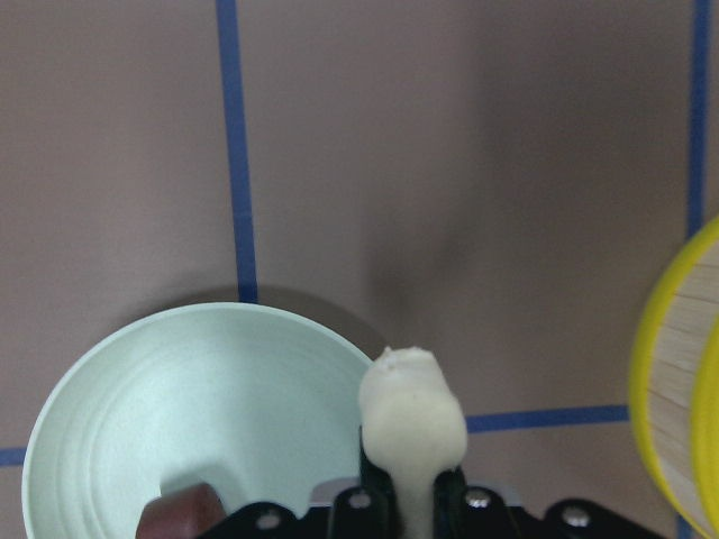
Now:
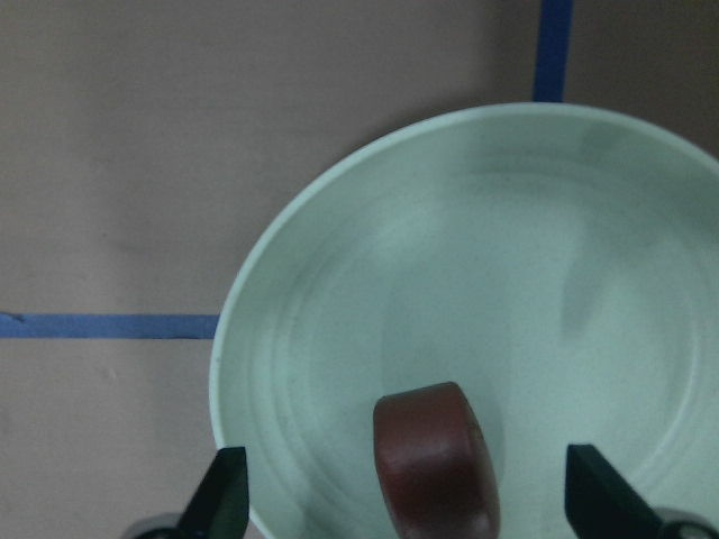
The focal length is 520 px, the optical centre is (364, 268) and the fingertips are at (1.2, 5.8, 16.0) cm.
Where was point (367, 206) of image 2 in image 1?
[134, 365]
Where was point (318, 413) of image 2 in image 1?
[116, 514]
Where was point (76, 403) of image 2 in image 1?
out of view
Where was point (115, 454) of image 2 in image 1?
out of view
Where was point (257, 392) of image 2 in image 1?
[66, 501]
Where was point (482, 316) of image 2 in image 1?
[223, 432]
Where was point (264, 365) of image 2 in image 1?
[70, 480]
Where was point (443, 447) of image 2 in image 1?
[187, 526]
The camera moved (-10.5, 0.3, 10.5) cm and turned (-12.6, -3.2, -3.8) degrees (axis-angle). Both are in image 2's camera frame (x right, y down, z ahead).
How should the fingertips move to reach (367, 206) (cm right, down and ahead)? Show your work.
In image 1: (134, 365)
Lens distortion: small
Without the rotation = (134, 365) rotated by (12.6, 3.2, 3.8) degrees = (169, 235)
Parallax in x = 169 - 367 = -198 px
Pixels from centre = 169 - 364 = -195 px
Depth = (focal length * move right - pixels from centre * move ahead) / parallax = (520 * (-10.5) - (-195) * 10.5) / (-198) = (-5460 - (-2047.5)) / (-198) = -3412.5 / (-198) = 17.2 cm
Right of the camera = (x - centre x) * depth / focal length = (367 - 364) * 17.2 / 520 = 0.1 cm
Down from the camera = (y - centre y) * depth / focal length = (206 - 268) * 17.2 / 520 = -2.1 cm
From the fingertips = (right, down, depth) - fingertips = (0.1, -2.1, 17.2) - (1.2, 5.8, 16.0) = (-1.1, -7.9, 1.2) cm
Between the fingers? no
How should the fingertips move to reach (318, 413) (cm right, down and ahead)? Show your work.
In image 1: (116, 514)
Lens distortion: small
Without the rotation = (116, 514) rotated by (12.6, 3.2, 3.8) degrees = (156, 367)
Parallax in x = 156 - 318 = -162 px
Pixels from centre = 156 - 364 = -208 px
Depth = (focal length * move right - pixels from centre * move ahead) / parallax = (520 * (-10.5) - (-208) * 10.5) / (-162) = (-5460 - (-2184)) / (-162) = -3276 / (-162) = 20.2 cm
Right of the camera = (x - centre x) * depth / focal length = (318 - 364) * 20.2 / 520 = -1.8 cm
Down from the camera = (y - centre y) * depth / focal length = (413 - 268) * 20.2 / 520 = 5.6 cm
From the fingertips = (right, down, depth) - fingertips = (-1.8, 5.6, 20.2) - (1.2, 5.8, 16.0) = (-3.0, -0.2, 4.2) cm
Between the fingers? no
